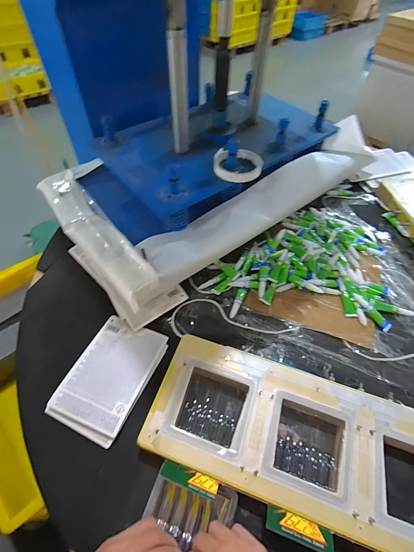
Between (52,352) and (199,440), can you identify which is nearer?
(199,440)

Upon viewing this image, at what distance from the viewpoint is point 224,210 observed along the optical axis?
0.565 m

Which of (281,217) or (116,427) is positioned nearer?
(116,427)

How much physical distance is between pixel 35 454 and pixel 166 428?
199 mm

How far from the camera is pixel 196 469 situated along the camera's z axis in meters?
0.360

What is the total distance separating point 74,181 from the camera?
2.054 feet

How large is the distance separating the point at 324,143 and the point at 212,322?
515mm

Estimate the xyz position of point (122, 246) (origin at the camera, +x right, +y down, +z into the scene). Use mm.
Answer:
(-147, -51, 498)

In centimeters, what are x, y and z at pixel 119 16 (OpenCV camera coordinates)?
(-18.9, -56.1, 61.8)

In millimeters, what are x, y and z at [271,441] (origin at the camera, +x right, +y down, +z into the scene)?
(84, 218, 376)

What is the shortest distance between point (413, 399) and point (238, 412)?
0.923ft

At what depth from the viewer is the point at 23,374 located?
1.505ft

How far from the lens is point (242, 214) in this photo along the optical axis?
566 millimetres

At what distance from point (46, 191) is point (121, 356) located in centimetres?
42.4

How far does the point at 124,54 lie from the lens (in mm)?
671

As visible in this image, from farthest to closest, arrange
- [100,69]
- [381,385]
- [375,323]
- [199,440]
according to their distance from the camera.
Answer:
1. [100,69]
2. [375,323]
3. [381,385]
4. [199,440]

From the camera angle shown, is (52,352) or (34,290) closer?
(52,352)

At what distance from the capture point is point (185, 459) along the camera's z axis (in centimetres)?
36.6

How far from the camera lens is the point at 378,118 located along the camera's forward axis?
2099 mm

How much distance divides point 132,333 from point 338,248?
43.7 centimetres

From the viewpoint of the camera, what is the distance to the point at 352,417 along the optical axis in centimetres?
39.5

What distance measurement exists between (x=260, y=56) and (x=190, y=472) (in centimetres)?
71.9

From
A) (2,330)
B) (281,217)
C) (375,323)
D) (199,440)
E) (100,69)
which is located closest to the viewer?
(199,440)
